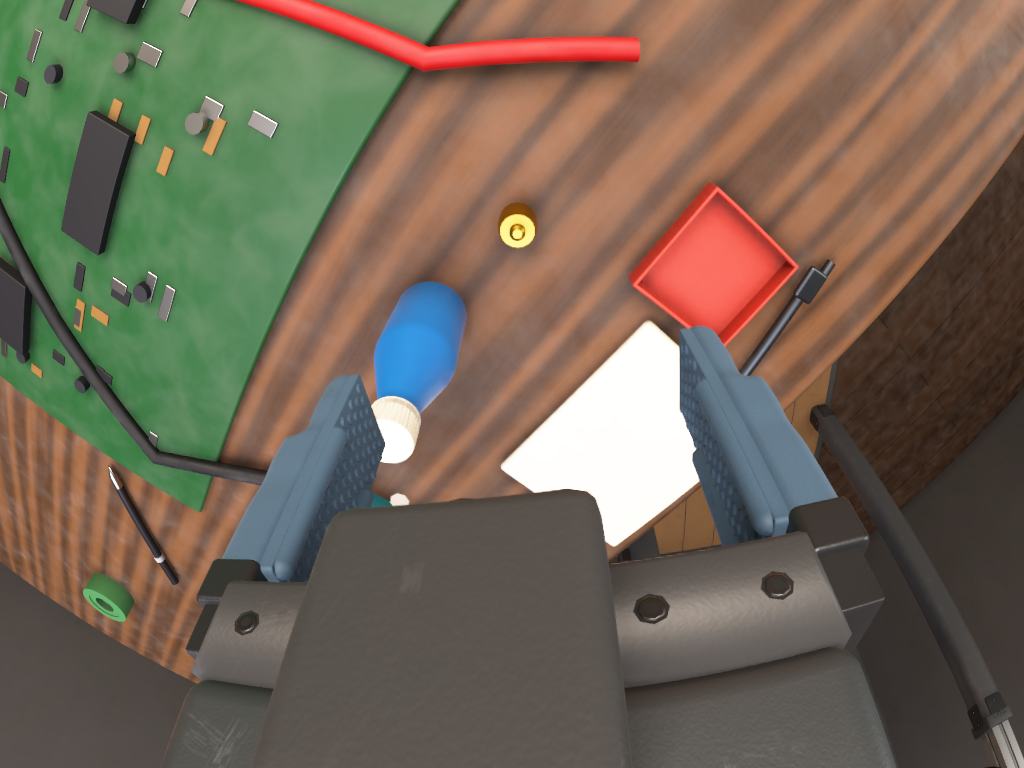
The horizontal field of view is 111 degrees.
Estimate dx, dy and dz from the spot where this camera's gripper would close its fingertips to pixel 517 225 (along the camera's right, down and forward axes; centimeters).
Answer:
(0.0, -10.0, 15.7)

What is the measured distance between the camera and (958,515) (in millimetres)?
1321

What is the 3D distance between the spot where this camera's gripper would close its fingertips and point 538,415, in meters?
0.27

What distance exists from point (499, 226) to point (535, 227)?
2.3 cm

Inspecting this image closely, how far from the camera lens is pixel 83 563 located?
2.023 ft

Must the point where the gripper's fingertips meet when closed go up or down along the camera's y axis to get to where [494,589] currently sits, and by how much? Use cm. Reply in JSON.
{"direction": "down", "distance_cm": 1.7}

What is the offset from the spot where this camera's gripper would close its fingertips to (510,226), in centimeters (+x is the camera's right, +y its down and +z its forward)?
(-0.4, -10.0, 16.2)

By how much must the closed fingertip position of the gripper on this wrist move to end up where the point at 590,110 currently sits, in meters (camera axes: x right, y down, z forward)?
(0.047, -0.176, 0.144)

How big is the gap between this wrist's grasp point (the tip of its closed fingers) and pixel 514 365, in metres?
0.25

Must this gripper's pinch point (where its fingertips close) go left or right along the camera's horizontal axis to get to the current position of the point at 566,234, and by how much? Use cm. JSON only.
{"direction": "right", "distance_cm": 3.4}

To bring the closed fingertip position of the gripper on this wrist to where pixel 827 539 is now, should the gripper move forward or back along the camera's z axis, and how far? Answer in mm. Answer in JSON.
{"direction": "back", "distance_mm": 84}

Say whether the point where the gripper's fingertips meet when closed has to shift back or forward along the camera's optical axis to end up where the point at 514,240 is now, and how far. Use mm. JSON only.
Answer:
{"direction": "forward", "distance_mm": 167}

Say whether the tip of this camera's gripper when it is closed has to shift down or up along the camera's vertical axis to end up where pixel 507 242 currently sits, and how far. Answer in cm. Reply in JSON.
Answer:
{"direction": "up", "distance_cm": 9.2}

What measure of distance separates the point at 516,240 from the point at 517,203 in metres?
0.03

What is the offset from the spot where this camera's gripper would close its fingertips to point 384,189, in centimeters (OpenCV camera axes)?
(-8.9, -13.3, 17.5)

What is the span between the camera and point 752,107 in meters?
0.29

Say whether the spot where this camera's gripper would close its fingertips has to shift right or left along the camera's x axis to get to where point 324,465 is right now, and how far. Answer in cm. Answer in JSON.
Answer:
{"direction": "left", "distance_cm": 4.8}

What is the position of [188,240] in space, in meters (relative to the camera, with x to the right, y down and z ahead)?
(-0.247, -0.110, 0.341)

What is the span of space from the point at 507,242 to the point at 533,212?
29 mm

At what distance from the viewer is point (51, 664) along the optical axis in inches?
41.67
